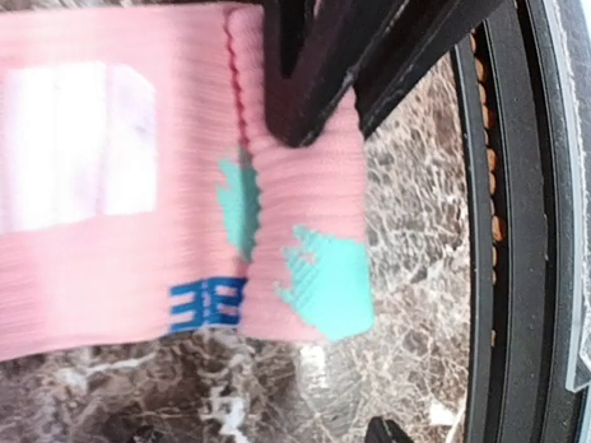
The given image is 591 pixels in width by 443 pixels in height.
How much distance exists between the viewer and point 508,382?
0.149 m

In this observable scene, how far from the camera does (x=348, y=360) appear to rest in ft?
0.419

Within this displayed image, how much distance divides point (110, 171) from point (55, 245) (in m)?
0.022

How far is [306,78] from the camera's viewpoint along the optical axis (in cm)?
8.6

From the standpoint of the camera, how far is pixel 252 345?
11.8 centimetres

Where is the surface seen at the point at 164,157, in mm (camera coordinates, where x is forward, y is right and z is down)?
(98, -30, -15)

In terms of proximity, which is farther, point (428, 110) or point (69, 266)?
point (428, 110)

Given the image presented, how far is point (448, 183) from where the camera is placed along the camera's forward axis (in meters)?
0.138

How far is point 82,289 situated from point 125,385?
0.034 metres

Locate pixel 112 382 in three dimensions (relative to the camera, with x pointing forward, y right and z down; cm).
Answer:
(10.7, -4.9, 4.4)

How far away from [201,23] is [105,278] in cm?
6.8

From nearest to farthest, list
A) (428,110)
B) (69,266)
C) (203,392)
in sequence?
1. (69,266)
2. (203,392)
3. (428,110)

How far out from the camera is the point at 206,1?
112mm

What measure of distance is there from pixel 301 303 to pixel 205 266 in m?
0.025

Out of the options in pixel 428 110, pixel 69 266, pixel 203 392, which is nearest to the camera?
pixel 69 266

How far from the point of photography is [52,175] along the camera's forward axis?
0.297 feet

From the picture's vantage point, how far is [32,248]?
3.49 inches

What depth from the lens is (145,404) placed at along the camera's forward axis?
109 millimetres

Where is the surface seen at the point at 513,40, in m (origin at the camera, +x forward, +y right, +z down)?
(0.148, 0.087, -0.070)

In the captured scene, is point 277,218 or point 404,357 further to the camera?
point 404,357

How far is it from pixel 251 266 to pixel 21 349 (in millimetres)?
61

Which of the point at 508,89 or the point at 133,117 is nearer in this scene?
the point at 133,117

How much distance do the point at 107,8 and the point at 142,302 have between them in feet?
0.263
